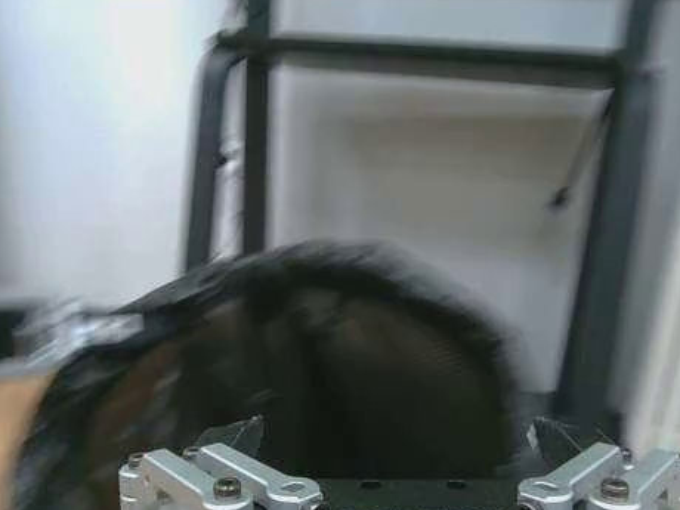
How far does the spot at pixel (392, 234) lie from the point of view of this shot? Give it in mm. 1006
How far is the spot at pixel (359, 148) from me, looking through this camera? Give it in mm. 995
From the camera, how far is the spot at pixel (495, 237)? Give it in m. 0.947
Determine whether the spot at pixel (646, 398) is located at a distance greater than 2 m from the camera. no
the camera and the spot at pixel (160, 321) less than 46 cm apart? yes
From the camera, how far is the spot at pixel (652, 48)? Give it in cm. 71.6
